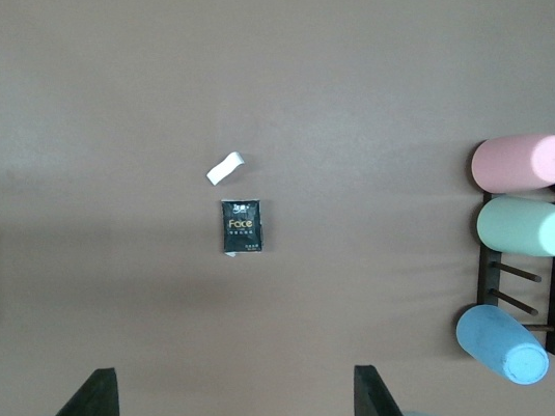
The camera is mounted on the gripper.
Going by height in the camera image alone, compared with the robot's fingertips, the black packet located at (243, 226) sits higher.
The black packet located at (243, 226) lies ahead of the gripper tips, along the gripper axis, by 397 mm.
